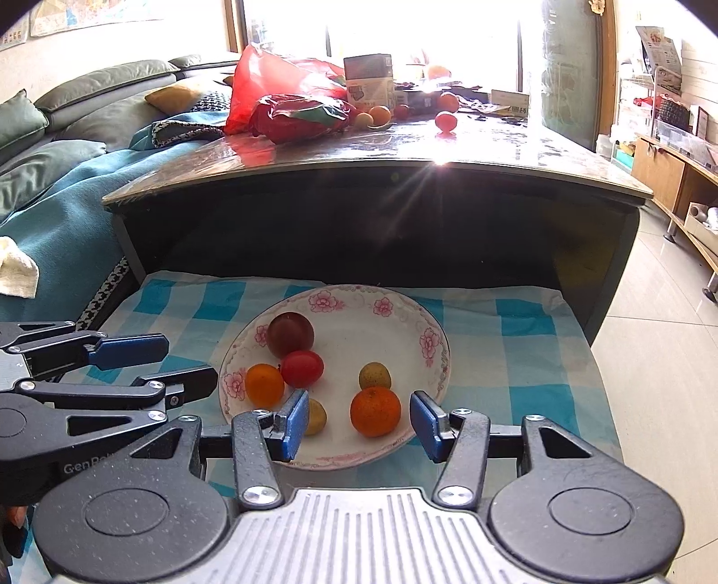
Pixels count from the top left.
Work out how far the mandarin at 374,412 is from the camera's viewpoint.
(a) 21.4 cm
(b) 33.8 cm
(a) 21.4 cm
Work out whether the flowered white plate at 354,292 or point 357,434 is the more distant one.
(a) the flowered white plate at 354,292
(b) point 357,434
(a) the flowered white plate at 354,292
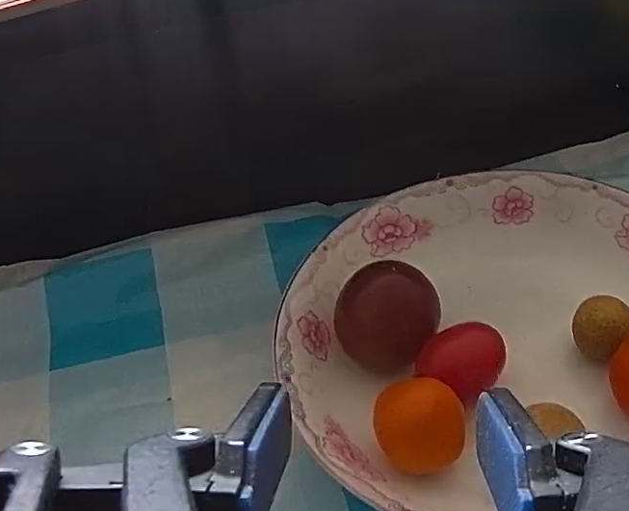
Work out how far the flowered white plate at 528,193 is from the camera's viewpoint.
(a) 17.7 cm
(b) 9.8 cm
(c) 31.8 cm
(c) 31.8 cm
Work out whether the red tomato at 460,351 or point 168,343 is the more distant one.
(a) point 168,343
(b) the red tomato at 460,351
(a) point 168,343
